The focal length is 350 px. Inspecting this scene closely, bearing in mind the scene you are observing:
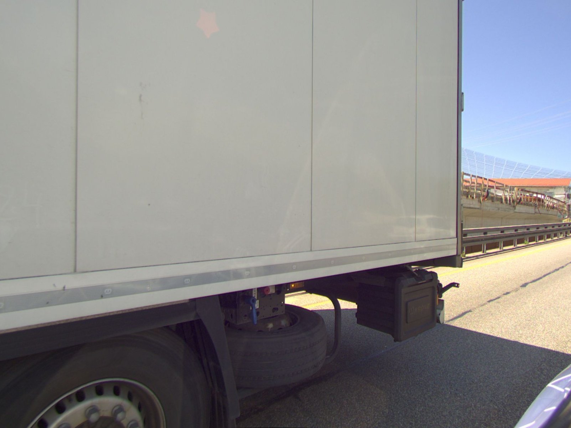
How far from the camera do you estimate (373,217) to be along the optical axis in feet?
8.17

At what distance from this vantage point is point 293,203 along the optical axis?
5.58 feet

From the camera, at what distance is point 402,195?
8.99 ft

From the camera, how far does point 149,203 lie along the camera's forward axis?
1454 mm

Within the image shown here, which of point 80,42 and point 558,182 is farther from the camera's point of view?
point 558,182

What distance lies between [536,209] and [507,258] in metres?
35.3

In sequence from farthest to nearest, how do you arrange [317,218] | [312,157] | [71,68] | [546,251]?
[546,251]
[317,218]
[312,157]
[71,68]

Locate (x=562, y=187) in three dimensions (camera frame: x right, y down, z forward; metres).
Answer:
(55.35, -5.05, 72.21)

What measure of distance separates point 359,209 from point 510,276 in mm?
8022

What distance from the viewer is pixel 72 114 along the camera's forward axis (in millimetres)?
1159

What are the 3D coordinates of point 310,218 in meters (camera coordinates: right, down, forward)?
(0.15, 0.02, 2.08)

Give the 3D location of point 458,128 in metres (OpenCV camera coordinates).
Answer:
(1.64, -0.78, 3.38)

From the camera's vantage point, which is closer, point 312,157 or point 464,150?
point 312,157

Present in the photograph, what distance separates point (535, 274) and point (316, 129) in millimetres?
9498

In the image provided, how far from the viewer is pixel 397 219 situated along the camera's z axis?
2677mm

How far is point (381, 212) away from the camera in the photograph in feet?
8.31

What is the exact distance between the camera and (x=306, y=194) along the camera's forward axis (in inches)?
70.0

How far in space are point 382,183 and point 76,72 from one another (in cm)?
198

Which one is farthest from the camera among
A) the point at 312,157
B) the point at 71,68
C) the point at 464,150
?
the point at 464,150

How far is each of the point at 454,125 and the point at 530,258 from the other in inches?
436

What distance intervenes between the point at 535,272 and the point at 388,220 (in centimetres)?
873

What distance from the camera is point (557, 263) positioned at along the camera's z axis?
10774 mm

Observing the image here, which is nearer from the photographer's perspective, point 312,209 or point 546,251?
point 312,209
